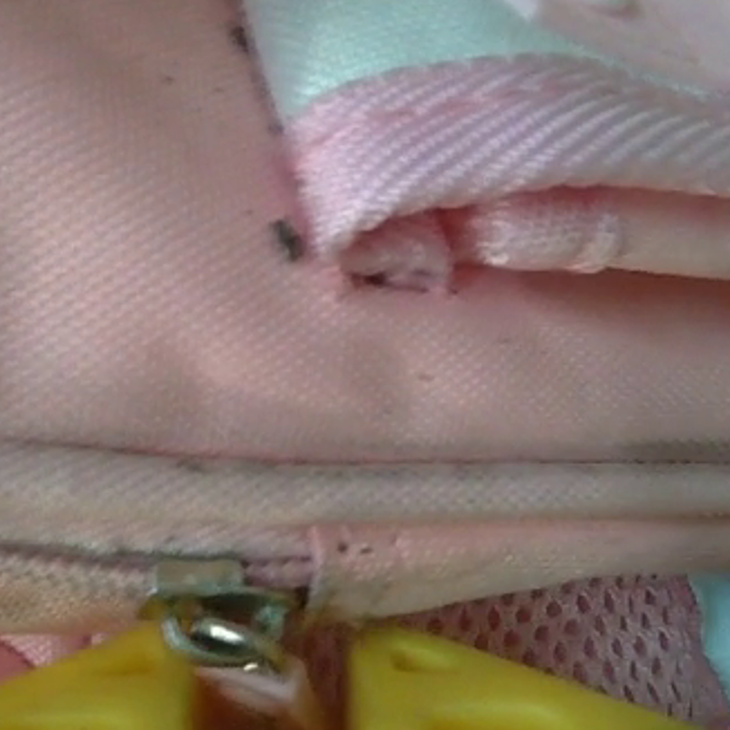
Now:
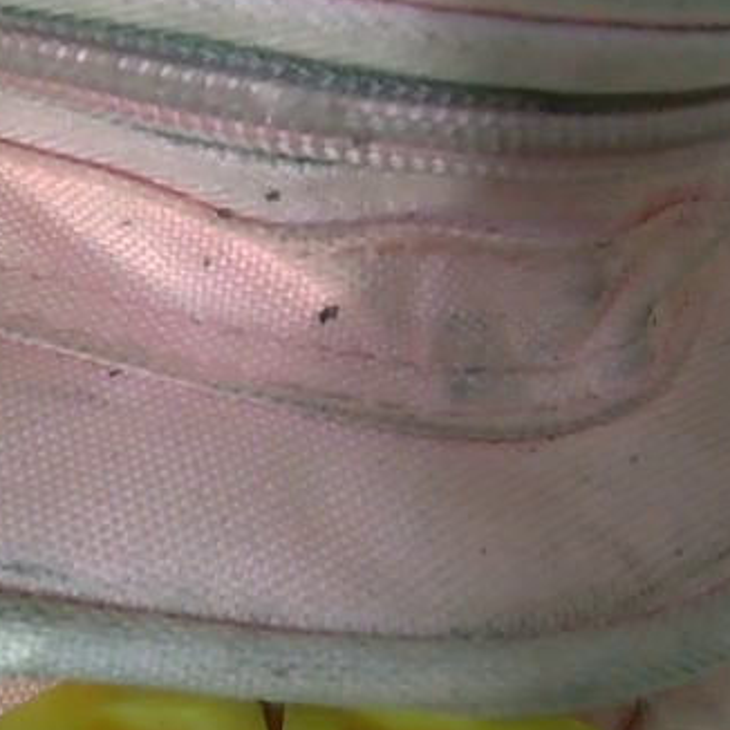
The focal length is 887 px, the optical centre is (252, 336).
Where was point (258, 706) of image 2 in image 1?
on the gripper
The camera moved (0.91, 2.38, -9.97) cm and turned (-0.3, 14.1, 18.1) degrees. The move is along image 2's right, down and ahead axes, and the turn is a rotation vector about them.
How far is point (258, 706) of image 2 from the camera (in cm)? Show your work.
In image 1: it moves with the camera, so can't triangulate
Depth ≈ 6.9 cm
